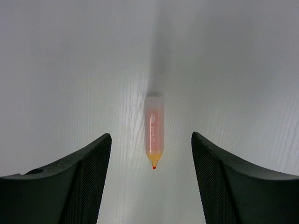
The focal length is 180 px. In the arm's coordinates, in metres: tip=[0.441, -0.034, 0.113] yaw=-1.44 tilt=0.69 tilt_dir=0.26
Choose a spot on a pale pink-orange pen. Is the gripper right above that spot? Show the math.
Pale pink-orange pen: pixel (154, 133)
Going straight down, the gripper lands at: (158, 112)
Offset right in the image ≈ -0.005 m
Offset up in the image ≈ -0.028 m
Image right, in the arm's axes = (cos(yaw), sin(yaw)) = (cos(-1.44), sin(-1.44)) = (0.130, -0.991)
Image up, in the arm's axes = (-sin(yaw), cos(yaw)) = (0.991, 0.130)
Move = offset right × image right + offset up × image up = -0.005 × (0.130, -0.991) + (-0.028) × (0.991, 0.130) = (-0.028, 0.001) m
New position = tip + move = (0.441, -0.034) + (-0.028, 0.001) = (0.413, -0.033) m
Distance to move = √((-0.028)² + 0.001²) = 0.028 m
Lined up (within 0.02 m)? 0.028 ≥ 0.02, so no
